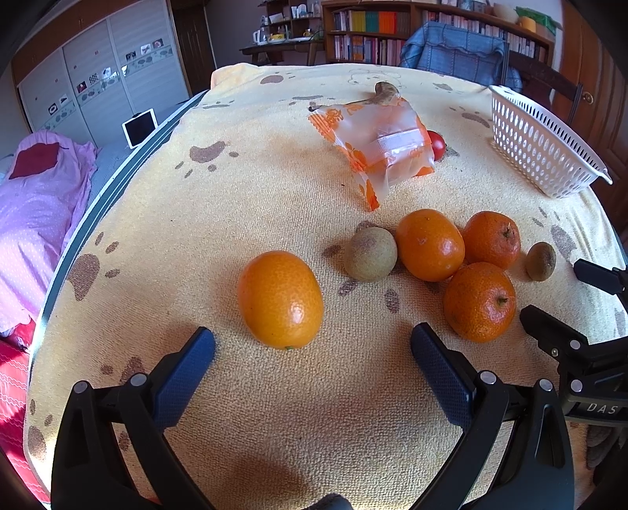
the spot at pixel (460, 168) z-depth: 7.3 inches.
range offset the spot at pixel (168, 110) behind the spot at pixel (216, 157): 54.8 inches.
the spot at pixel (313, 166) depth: 7.4 inches.
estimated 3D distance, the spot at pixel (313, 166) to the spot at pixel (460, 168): 5.4 inches.
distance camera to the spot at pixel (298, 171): 7.3 inches.
